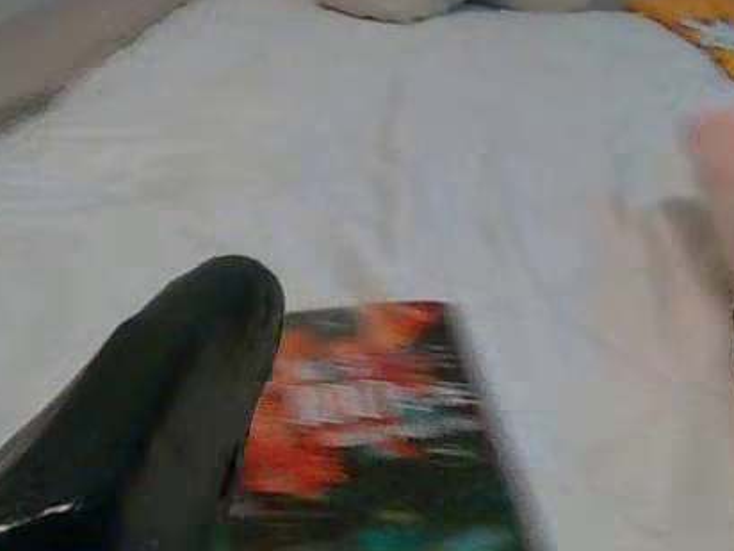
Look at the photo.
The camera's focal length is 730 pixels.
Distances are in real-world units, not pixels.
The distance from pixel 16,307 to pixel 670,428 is 34.8 centimeters.
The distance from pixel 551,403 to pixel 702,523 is 8.8 centimeters.
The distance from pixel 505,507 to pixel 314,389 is 10.5 centimeters.
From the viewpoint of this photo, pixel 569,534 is 29.5 centimeters away.
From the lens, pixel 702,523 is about 30.6 centimeters away.
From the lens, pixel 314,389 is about 35.3 centimeters away.
